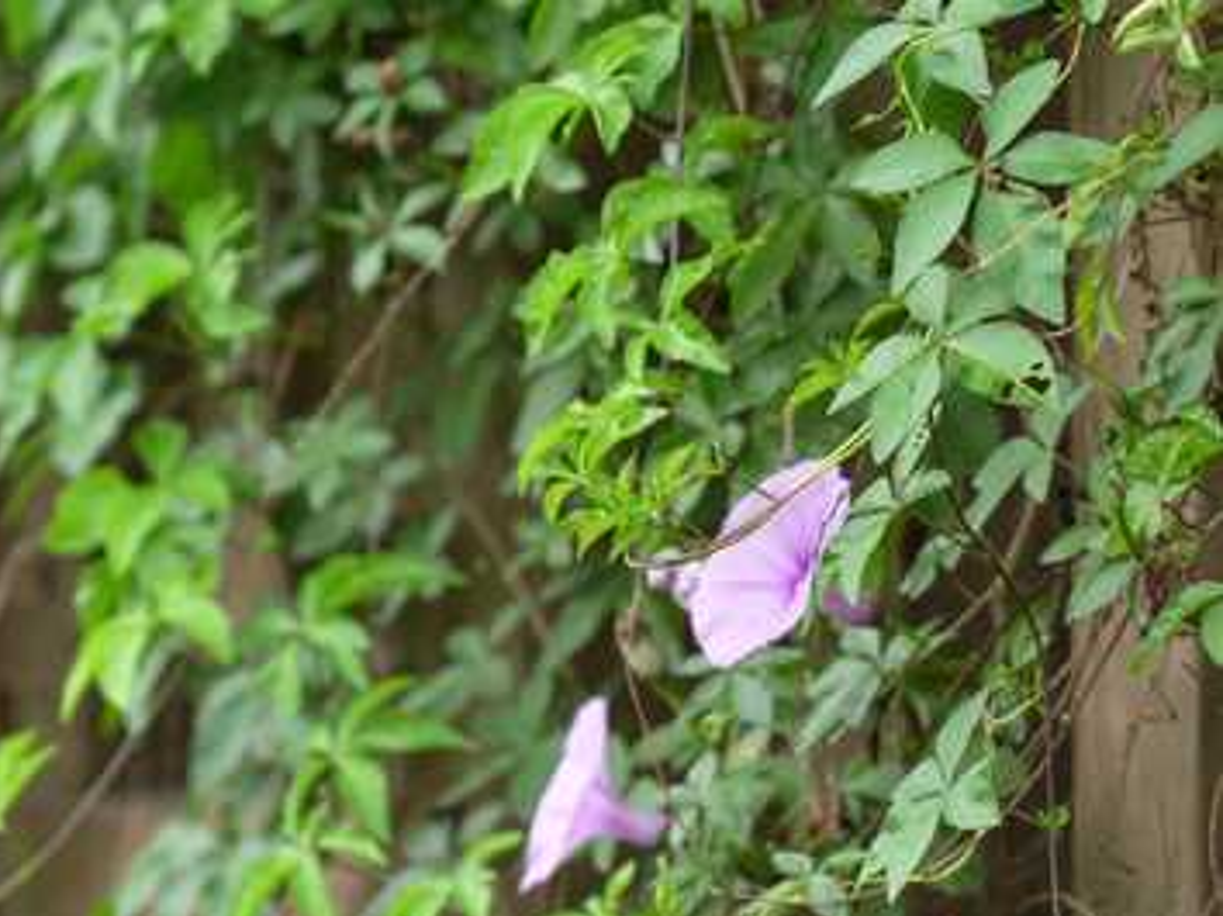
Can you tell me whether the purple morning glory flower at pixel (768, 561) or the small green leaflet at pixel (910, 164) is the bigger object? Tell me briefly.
That would be the purple morning glory flower.
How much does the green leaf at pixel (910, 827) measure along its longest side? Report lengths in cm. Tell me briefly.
4 centimetres or so.
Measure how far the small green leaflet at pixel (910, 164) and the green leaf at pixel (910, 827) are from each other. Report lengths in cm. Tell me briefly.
Best guess: 20 centimetres.
